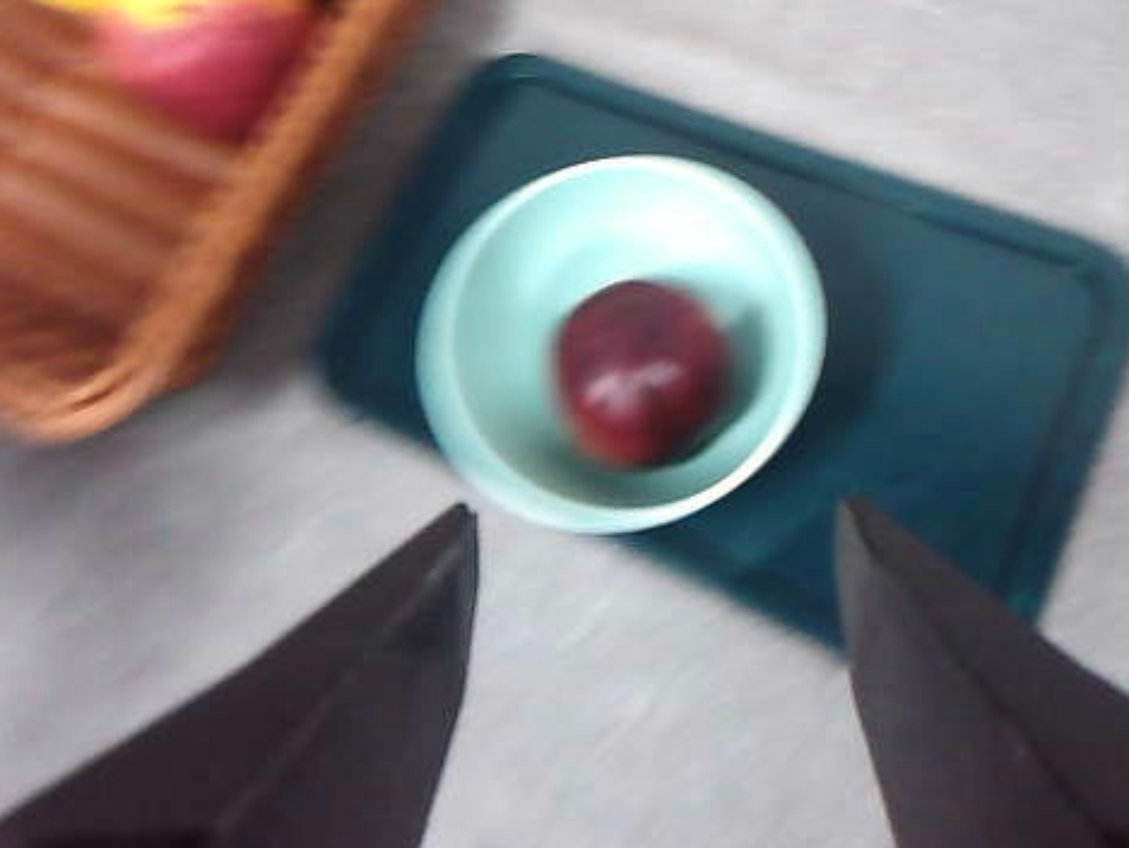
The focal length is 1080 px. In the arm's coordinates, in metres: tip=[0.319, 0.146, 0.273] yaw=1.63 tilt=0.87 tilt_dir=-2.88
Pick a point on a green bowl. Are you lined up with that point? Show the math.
Green bowl: at (641, 218)
Going straight down, the gripper lands at: (834, 730)
Gap right in the image ≈ -0.051 m
Gap up in the image ≈ 0.160 m
Image right, in the arm's axes = (cos(yaw), sin(yaw)) = (cos(1.63), sin(1.63)) = (-0.059, 0.998)
Image up, in the arm's axes = (-sin(yaw), cos(yaw)) = (-0.998, -0.059)
Move = gap right · image right + gap up · image up = -0.051 · (-0.059, 0.998) + 0.160 · (-0.998, -0.059) = (-0.157, -0.060) m
Target = tip + move = (0.319, 0.146) + (-0.157, -0.060) = (0.162, 0.086) m
Length of the move = √((-0.157)² + (-0.060)²) = 0.168 m
Lined up (within 0.02 m)? 0.168 ≥ 0.02, so no
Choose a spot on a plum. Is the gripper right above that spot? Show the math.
Plum: at (641, 350)
Going straight down, the gripper lands at: (834, 730)
Gap right in the image ≈ -0.045 m
Gap up in the image ≈ 0.100 m
Image right, in the arm's axes = (cos(yaw), sin(yaw)) = (cos(1.63), sin(1.63)) = (-0.059, 0.998)
Image up, in the arm's axes = (-sin(yaw), cos(yaw)) = (-0.998, -0.059)
Move = gap right · image right + gap up · image up = -0.045 · (-0.059, 0.998) + 0.100 · (-0.998, -0.059) = (-0.097, -0.051) m
Target = tip + move = (0.319, 0.146) + (-0.097, -0.051) = (0.222, 0.095) m
Length of the move = √((-0.097)² + (-0.051)²) = 0.110 m
Lined up (within 0.02 m)? 0.110 ≥ 0.02, so no
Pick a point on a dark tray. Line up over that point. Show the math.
Dark tray: at (983, 326)
Going straight down, the gripper lands at: (834, 730)
Gap right in the image ≈ 0.059 m
Gap up in the image ≈ 0.125 m
Image right, in the arm's axes = (cos(yaw), sin(yaw)) = (cos(1.63), sin(1.63)) = (-0.059, 0.998)
Image up, in the arm's axes = (-sin(yaw), cos(yaw)) = (-0.998, -0.059)
Move = gap right · image right + gap up · image up = 0.059 · (-0.059, 0.998) + 0.125 · (-0.998, -0.059) = (-0.128, 0.052) m
Target = tip + move = (0.319, 0.146) + (-0.128, 0.052) = (0.191, 0.198) m
Length of the move = √((-0.128)² + 0.052²) = 0.138 m
Lined up already (within 0.02 m)? 0.138 ≥ 0.02, so no
